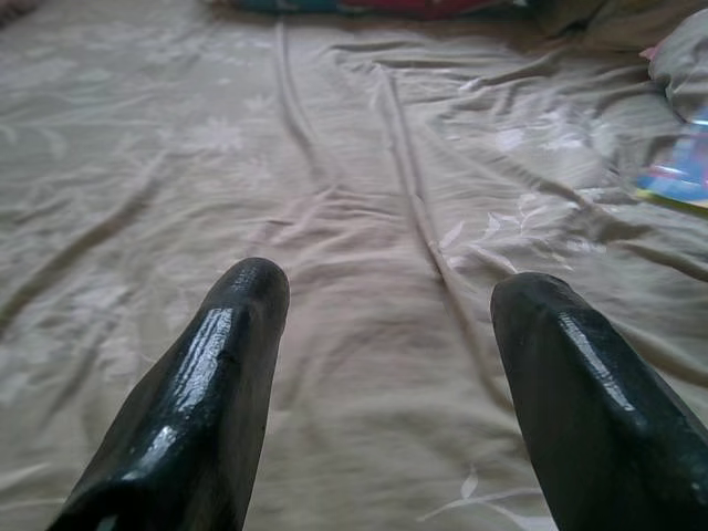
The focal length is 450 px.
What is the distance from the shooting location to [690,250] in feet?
1.389

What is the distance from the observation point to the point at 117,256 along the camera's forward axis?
1.464ft

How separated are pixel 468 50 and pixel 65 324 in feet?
2.474

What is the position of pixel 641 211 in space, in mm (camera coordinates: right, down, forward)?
(311, -56, 471)

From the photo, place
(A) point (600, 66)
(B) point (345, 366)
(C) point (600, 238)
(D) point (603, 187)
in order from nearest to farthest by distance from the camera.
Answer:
1. (B) point (345, 366)
2. (C) point (600, 238)
3. (D) point (603, 187)
4. (A) point (600, 66)

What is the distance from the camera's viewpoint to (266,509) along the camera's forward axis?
28.1 cm

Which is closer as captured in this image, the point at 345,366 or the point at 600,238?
the point at 345,366

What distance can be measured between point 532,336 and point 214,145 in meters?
0.581

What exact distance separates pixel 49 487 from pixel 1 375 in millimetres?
113

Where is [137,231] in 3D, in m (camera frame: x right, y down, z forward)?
(-0.229, -0.034, 0.472)

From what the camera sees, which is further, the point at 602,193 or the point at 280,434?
the point at 602,193

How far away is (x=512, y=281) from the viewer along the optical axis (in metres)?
0.097

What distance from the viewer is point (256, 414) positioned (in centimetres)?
7.6

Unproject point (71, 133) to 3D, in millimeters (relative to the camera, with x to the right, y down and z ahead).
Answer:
(-394, -183, 617)

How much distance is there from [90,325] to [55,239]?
0.140 meters

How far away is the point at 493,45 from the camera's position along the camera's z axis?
80.4 cm

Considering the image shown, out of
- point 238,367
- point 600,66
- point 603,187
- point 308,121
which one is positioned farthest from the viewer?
point 600,66

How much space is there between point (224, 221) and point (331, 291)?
159mm

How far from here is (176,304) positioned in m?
0.399

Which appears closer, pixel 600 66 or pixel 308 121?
pixel 308 121

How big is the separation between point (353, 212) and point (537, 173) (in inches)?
9.04

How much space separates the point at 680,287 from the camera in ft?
1.308

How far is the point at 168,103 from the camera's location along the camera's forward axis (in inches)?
26.61
